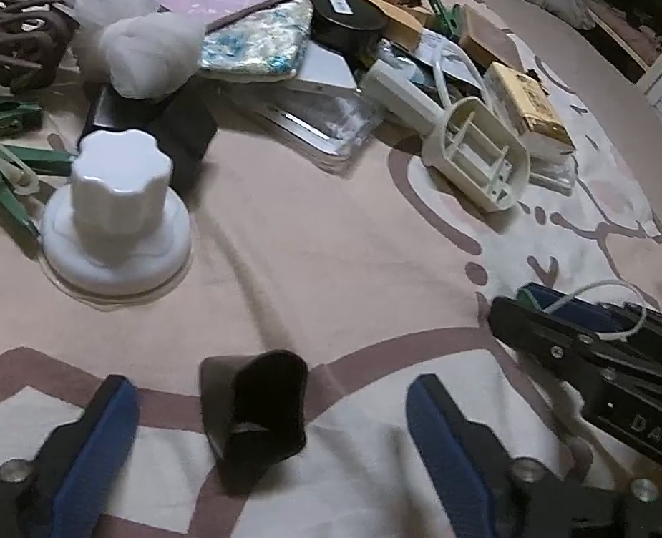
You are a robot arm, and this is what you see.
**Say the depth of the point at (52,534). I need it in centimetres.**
~5.4 cm

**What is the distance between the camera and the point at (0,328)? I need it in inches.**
~3.9 in

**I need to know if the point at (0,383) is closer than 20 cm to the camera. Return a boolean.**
True

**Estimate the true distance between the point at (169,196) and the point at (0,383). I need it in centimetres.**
~8.2 cm

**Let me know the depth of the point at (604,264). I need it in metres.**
~0.274 m

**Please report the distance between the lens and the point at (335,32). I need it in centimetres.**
~22.7 cm

